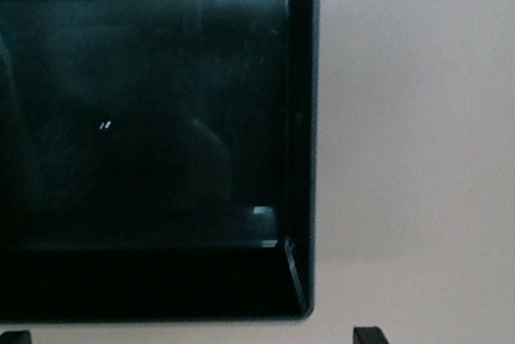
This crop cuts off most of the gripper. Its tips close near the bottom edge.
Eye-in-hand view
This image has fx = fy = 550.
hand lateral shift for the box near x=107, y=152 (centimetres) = left 8.8
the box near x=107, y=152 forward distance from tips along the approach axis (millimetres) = 294
